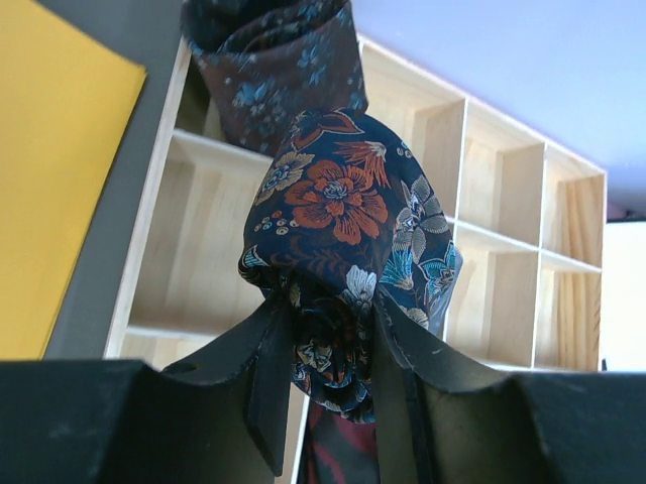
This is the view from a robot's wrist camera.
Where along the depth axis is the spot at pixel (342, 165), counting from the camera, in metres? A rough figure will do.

0.13 metres

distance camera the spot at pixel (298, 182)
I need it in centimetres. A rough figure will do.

13 centimetres

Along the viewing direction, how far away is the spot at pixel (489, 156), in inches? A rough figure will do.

16 inches

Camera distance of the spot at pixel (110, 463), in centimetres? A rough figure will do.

3 centimetres

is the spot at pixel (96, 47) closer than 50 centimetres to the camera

yep

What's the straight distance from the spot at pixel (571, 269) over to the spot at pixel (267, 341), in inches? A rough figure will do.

17 inches

